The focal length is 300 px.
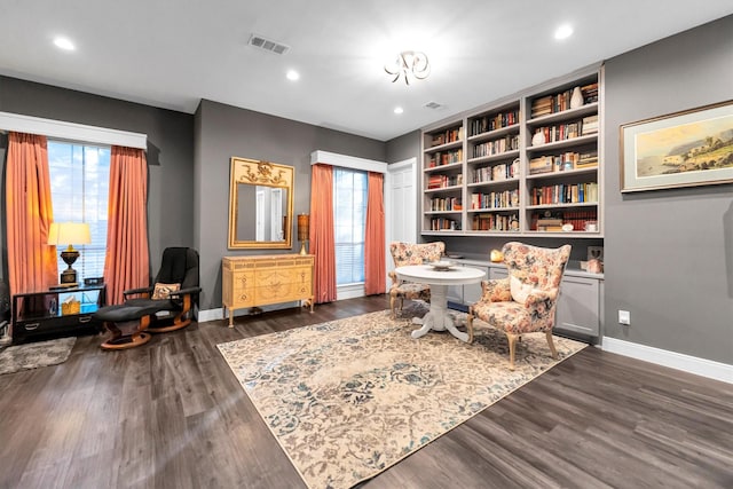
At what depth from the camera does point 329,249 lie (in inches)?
198

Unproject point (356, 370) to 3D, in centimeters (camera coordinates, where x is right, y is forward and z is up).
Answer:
(-8, 253, -104)

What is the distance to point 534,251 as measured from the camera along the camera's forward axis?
314 cm

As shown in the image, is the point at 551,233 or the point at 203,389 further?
the point at 551,233

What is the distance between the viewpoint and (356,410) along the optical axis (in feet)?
6.48

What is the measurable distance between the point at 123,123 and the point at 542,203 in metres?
5.33

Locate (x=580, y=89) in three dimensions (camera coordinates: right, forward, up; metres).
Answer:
(2.32, 3.31, 1.68)

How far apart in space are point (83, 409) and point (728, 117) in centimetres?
514

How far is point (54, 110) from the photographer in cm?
350

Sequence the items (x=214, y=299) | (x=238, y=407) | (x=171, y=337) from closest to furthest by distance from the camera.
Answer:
1. (x=238, y=407)
2. (x=171, y=337)
3. (x=214, y=299)

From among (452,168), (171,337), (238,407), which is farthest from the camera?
(452,168)

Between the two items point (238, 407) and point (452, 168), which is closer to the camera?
point (238, 407)

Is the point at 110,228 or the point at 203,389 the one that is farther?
the point at 110,228

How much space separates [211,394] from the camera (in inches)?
85.7

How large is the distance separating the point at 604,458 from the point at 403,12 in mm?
3130

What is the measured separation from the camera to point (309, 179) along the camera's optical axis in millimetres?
4848

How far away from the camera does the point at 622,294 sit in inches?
115

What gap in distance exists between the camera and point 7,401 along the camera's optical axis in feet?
6.70

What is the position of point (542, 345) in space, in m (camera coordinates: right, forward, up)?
(1.78, 3.09, -1.02)

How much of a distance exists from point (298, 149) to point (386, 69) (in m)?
2.21

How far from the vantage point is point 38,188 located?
11.1 feet

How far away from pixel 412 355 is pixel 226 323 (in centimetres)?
245

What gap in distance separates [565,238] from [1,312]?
6087mm
